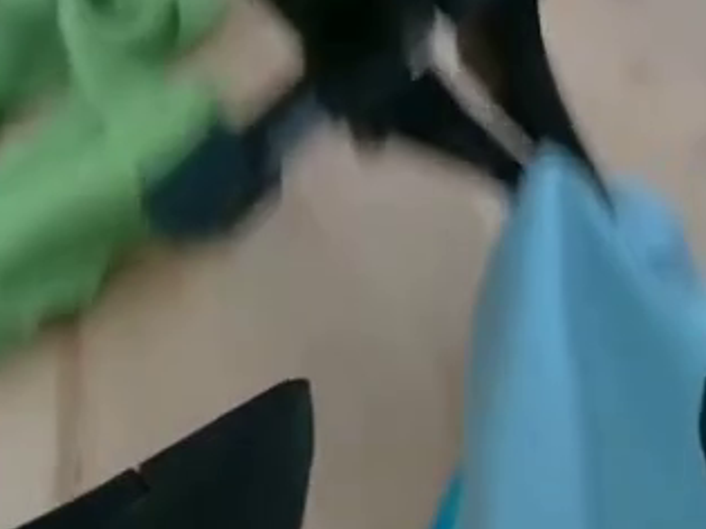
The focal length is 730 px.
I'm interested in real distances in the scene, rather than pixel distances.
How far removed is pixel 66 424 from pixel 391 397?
13.2 centimetres

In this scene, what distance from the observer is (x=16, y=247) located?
329 mm

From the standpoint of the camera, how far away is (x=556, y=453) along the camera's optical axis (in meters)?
0.165

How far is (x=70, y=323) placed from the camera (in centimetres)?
33.9

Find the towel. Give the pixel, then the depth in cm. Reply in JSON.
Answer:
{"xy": [590, 413], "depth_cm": 17.9}

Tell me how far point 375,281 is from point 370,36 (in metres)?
0.140

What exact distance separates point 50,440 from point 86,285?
71 millimetres

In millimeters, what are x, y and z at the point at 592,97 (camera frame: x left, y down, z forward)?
(-124, -86, 364)

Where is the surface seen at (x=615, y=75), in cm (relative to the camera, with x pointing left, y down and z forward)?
(-13.9, -10.0, 37.2)

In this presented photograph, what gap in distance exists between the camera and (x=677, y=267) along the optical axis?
219 millimetres

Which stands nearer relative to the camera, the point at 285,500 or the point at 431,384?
the point at 285,500

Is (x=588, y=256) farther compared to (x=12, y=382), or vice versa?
(x=12, y=382)

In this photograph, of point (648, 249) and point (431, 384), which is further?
point (431, 384)

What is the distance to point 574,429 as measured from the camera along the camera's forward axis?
169 mm

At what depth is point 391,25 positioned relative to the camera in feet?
0.633

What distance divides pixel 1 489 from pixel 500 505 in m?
0.213

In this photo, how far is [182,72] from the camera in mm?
456

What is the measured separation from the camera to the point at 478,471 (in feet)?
0.543
